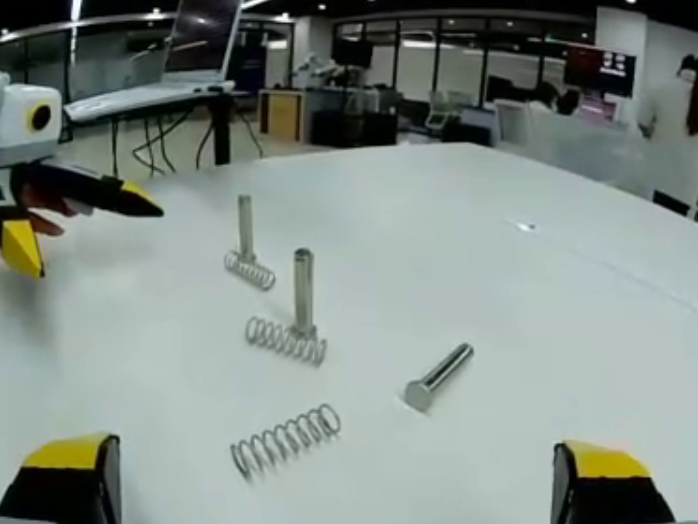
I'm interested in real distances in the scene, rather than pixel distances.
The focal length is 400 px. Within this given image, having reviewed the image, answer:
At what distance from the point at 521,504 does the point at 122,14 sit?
654.2 cm

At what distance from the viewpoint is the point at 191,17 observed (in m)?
0.648

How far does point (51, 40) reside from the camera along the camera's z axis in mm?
3846

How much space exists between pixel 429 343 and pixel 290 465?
0.418 feet

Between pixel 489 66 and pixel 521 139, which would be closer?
pixel 521 139

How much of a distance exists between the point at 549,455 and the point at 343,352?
0.137 meters

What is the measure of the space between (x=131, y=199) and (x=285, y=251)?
6.01 inches

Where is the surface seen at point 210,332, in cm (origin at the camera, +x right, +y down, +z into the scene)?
(-9.1, 4.6, 24.8)

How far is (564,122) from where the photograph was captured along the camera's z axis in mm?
1113

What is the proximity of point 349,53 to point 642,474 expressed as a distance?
5473 millimetres

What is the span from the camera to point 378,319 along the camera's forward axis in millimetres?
277

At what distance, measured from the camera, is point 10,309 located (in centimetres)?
23.9

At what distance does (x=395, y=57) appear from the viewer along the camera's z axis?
5.695 metres

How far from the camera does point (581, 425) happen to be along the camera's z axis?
0.612 feet

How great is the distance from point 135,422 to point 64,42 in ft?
21.108

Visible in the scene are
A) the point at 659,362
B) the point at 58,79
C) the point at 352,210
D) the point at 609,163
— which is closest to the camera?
the point at 659,362

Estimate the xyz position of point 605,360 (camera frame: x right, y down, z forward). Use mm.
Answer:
(189, 70, 241)

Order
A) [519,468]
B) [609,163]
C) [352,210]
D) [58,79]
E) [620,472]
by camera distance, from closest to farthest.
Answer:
1. [620,472]
2. [519,468]
3. [352,210]
4. [609,163]
5. [58,79]

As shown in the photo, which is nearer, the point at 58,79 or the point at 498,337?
the point at 498,337

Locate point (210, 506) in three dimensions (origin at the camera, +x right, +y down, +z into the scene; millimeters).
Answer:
(-57, 103, 137)

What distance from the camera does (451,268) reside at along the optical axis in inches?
14.15

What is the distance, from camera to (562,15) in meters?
4.248

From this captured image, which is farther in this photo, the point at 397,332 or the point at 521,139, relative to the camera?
the point at 521,139
